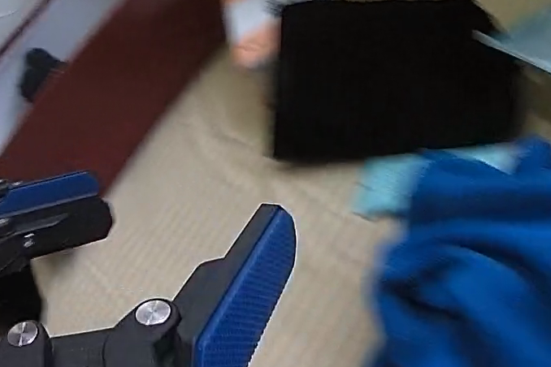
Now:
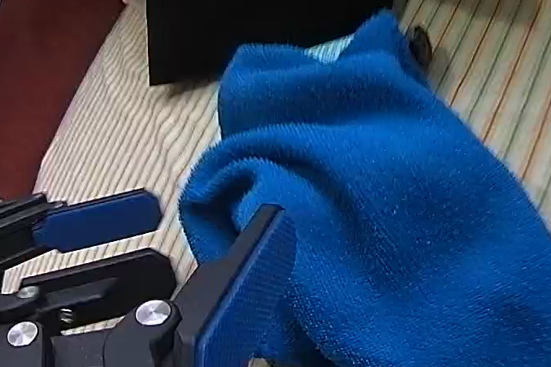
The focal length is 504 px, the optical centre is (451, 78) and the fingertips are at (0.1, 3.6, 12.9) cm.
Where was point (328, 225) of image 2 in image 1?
[526, 299]
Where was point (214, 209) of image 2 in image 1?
[406, 286]
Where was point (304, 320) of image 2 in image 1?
out of view
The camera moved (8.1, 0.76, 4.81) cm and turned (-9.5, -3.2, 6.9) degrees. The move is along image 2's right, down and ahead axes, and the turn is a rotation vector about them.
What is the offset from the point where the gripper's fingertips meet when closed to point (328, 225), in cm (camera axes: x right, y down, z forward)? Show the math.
In image 1: (526, 299)
Lens distortion: significant, but it mostly cancels in the depth
Corrected for the turn = (526, 299) rotated by (9.5, 3.2, -6.9) degrees = (570, 196)
Shift in x = 570 - 328 = 242 px
Pixels from centre = 570 - 451 = 119 px
Depth = (focal length × move right - pixels from centre × move ahead) / shift = (504 × 8.1 - 119 × 4.81) / 242 = (4082.4 - 572.39) / 242 = 3510.01 / 242 = 14.5 cm
Right of the camera ≈ -3.7 cm
Down from the camera ≈ 4.5 cm
From the fingertips = (right, down, depth) - fingertips = (-3.7, 4.5, 14.5) - (0.1, 3.6, 12.9) = (-3.8, 0.9, 1.6) cm
Between the fingers? maybe
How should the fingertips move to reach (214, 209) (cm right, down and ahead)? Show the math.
In image 1: (406, 286)
Lens distortion: too large to triangulate
Depth by eye ≈ 15.3 cm
Right of the camera ≈ -8.1 cm
Down from the camera ≈ 4.5 cm
From the fingertips = (right, down, depth) - fingertips = (-8.1, 4.5, 15.3) - (0.1, 3.6, 12.9) = (-8.2, 0.9, 2.4) cm
Between the fingers? no
